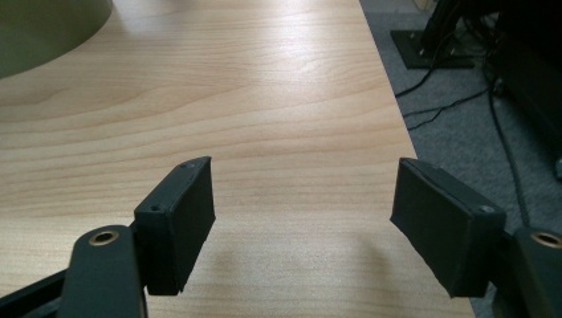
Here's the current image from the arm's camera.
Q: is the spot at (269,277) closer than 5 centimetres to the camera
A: no
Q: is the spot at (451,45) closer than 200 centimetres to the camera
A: yes
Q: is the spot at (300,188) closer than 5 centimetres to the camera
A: no
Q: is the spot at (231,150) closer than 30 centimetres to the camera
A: yes
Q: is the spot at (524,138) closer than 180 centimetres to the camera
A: yes
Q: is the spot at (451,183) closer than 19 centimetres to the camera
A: yes
